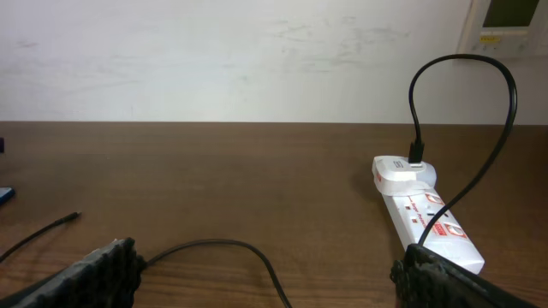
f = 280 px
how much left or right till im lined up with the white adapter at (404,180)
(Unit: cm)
16.1 to the right
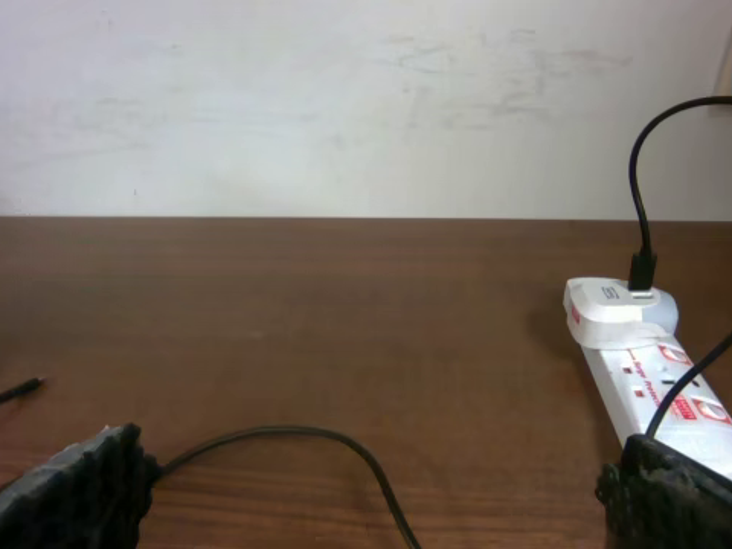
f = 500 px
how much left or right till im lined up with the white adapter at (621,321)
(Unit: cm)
16.1 to the right
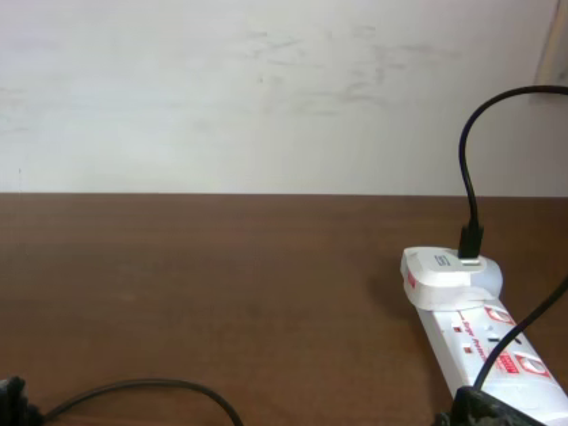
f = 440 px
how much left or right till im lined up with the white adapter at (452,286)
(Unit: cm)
16.1 to the right
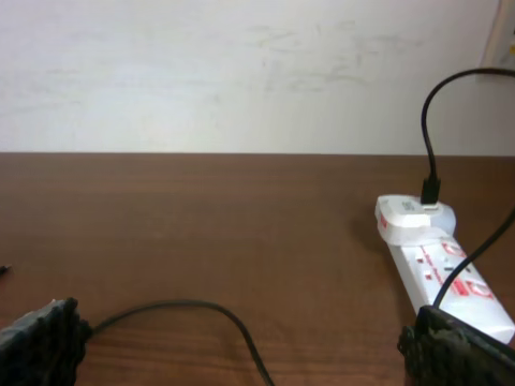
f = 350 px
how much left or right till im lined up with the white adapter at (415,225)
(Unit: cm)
16.1 to the right
